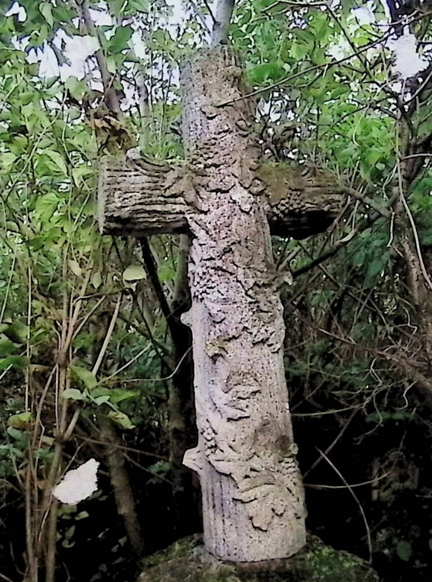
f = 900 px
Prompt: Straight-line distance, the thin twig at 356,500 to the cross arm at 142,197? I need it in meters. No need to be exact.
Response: Approximately 0.78 m.

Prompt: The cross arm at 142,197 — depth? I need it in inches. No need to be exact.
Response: Approximately 66 in.

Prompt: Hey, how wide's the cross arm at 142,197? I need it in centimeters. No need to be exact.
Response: Approximately 14 cm.

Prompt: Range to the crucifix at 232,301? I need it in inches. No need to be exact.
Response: Approximately 66 in.

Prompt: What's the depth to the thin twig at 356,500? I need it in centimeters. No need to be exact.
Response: Approximately 189 cm.

